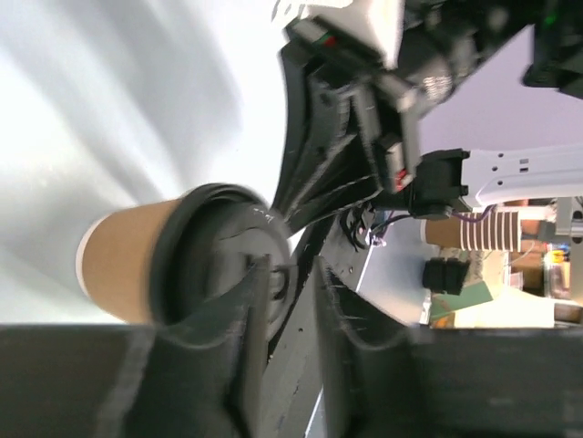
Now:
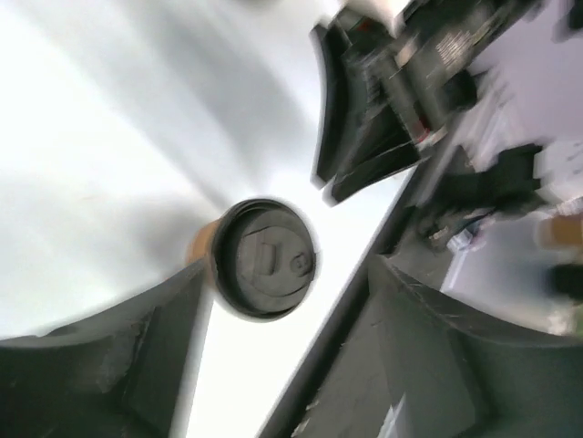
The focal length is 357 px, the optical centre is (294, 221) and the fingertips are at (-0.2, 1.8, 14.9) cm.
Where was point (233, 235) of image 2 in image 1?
[197, 232]
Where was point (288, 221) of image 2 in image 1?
[267, 221]
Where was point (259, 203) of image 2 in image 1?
[228, 189]
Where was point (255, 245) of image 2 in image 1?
[230, 252]
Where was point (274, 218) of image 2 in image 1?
[253, 216]
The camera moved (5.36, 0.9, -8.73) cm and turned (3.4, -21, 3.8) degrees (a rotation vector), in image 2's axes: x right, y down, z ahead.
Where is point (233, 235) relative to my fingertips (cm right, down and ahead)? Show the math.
Same point in image 1: (197, 232)
Lens distortion: small
Without the rotation = (197, 232) rotated by (-3.4, 21, -3.8) degrees = (332, 255)
Shift in x = 332 − 233 = 99 px
Pixels from centre = 332 − 294 = 38 px
Depth = (focal length × move right − pixels from centre × move ahead) / shift = (357 × 5.36 − 38 × (-8.73)) / 99 = (1913.52 − (-331.74)) / 99 = 2245.26 / 99 = 22.7 cm
Right of the camera = (x − centre x) × depth / focal length = (233 − 294) × 22.7 / 357 = -3.9 cm
Down from the camera = (y − centre y) × depth / focal length = (235 − 221) × 22.7 / 357 = 0.9 cm
Offset = (right, down, depth) − fingertips = (-3.9, 0.9, 22.7) − (-0.2, 1.8, 14.9) = (-3.7, -0.9, 7.8) cm
Is that point where the fingertips would close? no
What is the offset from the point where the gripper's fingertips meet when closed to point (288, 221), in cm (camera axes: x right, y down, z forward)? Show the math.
Same point in image 1: (267, 221)
Lens distortion: small
Without the rotation = (267, 221) rotated by (-3.4, 21, -3.8) degrees = (402, 240)
Shift in x = 402 − 288 = 114 px
Pixels from centre = 402 − 294 = 108 px
Depth = (focal length × move right − pixels from centre × move ahead) / shift = (357 × 5.36 − 108 × (-8.73)) / 114 = (1913.52 − (-942.84)) / 114 = 2856.36 / 114 = 25.1 cm
Right of the camera = (x − centre x) × depth / focal length = (288 − 294) × 25.1 / 357 = -0.4 cm
Down from the camera = (y − centre y) × depth / focal length = (221 − 221) × 25.1 / 357 = 0.0 cm
Offset = (right, down, depth) − fingertips = (-0.4, 0.0, 25.1) − (-0.2, 1.8, 14.9) = (-0.2, -1.8, 10.2) cm
Is that point where the fingertips would close? no
